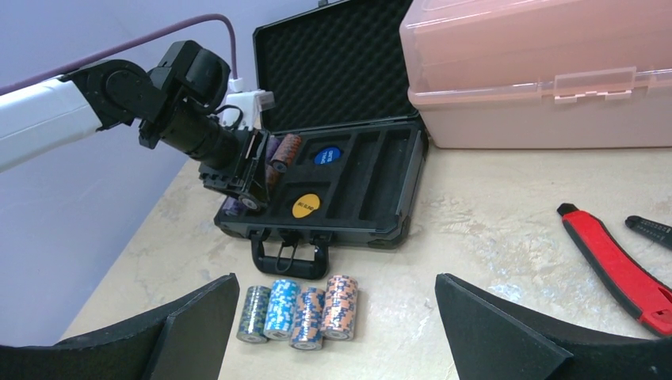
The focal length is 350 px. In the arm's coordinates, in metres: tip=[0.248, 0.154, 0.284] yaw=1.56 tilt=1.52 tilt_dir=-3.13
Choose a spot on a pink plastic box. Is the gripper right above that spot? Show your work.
Pink plastic box: at (540, 74)
Spot straight below the gripper: below the picture
Error right in the picture ≈ 0.190 m
Error up in the picture ≈ 0.288 m
Picture right, in the arm's axes = (cos(yaw), sin(yaw)) = (cos(1.56), sin(1.56)) = (0.011, 1.000)
Picture up, in the arm's axes = (-sin(yaw), cos(yaw)) = (-1.000, 0.011)
Move = error right × picture right + error up × picture up = 0.190 × (0.011, 1.000) + 0.288 × (-1.000, 0.011) = (-0.286, 0.193) m
Target = tip + move = (0.248, 0.154) + (-0.286, 0.193) = (-0.038, 0.347) m
Length of the move = √((-0.286)² + 0.193²) = 0.345 m
Lined up (within 0.02 m)? 0.345 ≥ 0.02, so no
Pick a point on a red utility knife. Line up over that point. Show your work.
Red utility knife: at (643, 294)
Spot straight below the gripper: below the picture
Error right in the picture ≈ 0.190 m
Error up in the picture ≈ 0.070 m
Picture right, in the arm's axes = (cos(yaw), sin(yaw)) = (cos(1.56), sin(1.56)) = (0.011, 1.000)
Picture up, in the arm's axes = (-sin(yaw), cos(yaw)) = (-1.000, 0.011)
Move = error right × picture right + error up × picture up = 0.190 × (0.011, 1.000) + 0.070 × (-1.000, 0.011) = (-0.068, 0.191) m
Target = tip + move = (0.248, 0.154) + (-0.068, 0.191) = (0.180, 0.345) m
Length of the move = √((-0.068)² + 0.191²) = 0.203 m
Already lined up (within 0.02 m)? 0.203 ≥ 0.02, so no
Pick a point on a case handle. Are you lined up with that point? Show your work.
Case handle: at (290, 267)
Spot straight below the gripper: below the picture
Error right in the picture ≈ -0.183 m
Error up in the picture ≈ 0.195 m
Picture right, in the arm's axes = (cos(yaw), sin(yaw)) = (cos(1.56), sin(1.56)) = (0.011, 1.000)
Picture up, in the arm's axes = (-sin(yaw), cos(yaw)) = (-1.000, 0.011)
Move = error right × picture right + error up × picture up = -0.183 × (0.011, 1.000) + 0.195 × (-1.000, 0.011) = (-0.197, -0.181) m
Target = tip + move = (0.248, 0.154) + (-0.197, -0.181) = (0.051, -0.027) m
Length of the move = √((-0.197)² + (-0.181)²) = 0.268 m
Lined up (within 0.02 m)? 0.268 ≥ 0.02, so no
